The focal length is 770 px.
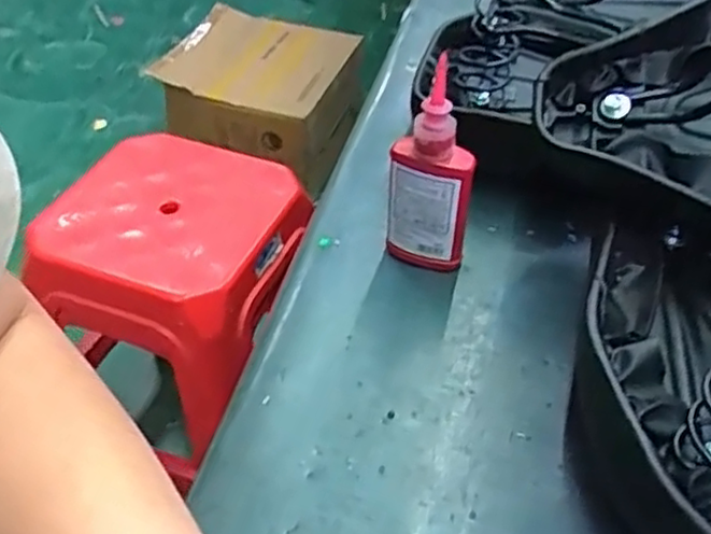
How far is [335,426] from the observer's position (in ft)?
1.467

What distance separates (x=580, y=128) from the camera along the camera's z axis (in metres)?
0.521

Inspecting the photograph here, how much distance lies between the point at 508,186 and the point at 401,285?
4.96 inches

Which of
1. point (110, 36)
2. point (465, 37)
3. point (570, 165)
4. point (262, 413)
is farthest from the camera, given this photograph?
point (110, 36)

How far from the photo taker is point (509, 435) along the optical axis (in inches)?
17.54

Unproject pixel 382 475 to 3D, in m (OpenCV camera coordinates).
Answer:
(0.015, 0.116, 0.425)

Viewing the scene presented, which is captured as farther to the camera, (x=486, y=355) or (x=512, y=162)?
(x=512, y=162)

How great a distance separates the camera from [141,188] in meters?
1.028

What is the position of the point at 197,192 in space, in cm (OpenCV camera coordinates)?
(-20.8, -9.8, 101.3)

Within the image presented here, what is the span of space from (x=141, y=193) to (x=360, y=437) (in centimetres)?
67.5

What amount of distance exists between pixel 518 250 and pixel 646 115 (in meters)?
0.132

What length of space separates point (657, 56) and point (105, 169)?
2.519ft

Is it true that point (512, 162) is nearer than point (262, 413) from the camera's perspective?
No

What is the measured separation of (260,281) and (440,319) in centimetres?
47.9

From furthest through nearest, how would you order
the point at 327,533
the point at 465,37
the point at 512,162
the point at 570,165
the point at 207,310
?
the point at 207,310 > the point at 465,37 > the point at 512,162 > the point at 570,165 > the point at 327,533

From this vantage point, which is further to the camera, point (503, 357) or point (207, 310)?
point (207, 310)

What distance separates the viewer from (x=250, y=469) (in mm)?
430

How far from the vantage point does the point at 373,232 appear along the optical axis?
58.9 cm

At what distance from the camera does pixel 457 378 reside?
0.475m

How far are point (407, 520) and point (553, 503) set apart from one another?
79 mm

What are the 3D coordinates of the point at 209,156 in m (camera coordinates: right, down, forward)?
(-0.201, -0.152, 1.061)

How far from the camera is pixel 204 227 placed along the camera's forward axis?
38.72 inches

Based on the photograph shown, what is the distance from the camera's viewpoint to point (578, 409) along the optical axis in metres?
0.448
